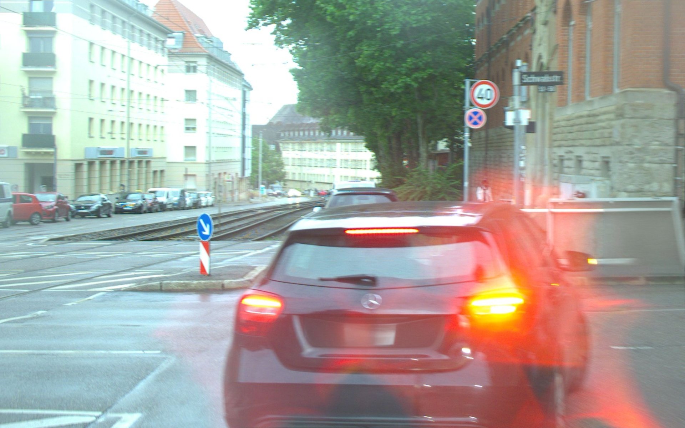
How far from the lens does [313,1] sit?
54943 millimetres

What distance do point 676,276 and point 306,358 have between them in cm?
1247

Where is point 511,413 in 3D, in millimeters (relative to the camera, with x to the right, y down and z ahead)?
(792, 938, 5667)

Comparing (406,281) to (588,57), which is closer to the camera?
(406,281)

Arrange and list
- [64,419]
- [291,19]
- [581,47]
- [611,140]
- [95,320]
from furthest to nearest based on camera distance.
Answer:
1. [291,19]
2. [581,47]
3. [611,140]
4. [95,320]
5. [64,419]

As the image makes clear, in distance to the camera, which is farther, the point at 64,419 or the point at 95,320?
the point at 95,320

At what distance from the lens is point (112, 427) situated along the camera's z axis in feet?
26.0

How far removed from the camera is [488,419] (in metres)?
5.70

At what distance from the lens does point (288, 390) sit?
5.99m

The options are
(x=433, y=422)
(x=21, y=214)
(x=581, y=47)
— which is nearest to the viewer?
(x=433, y=422)

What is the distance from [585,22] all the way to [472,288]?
1090 inches

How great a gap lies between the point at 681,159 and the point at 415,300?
20364 millimetres

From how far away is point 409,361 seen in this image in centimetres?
580

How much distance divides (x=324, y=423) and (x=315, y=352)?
0.34 meters

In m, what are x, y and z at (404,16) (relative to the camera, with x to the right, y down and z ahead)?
(2.50, -7.50, 47.70)

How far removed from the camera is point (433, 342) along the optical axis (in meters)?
5.78

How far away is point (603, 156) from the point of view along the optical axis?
28.9 m

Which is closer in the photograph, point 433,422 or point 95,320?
point 433,422

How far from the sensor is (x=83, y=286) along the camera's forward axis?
18614 millimetres

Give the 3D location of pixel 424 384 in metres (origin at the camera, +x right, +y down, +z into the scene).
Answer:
(0.40, 0.82, 5.76)

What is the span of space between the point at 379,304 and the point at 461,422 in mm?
675

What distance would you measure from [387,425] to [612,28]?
24495 mm

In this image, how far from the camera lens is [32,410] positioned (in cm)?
860
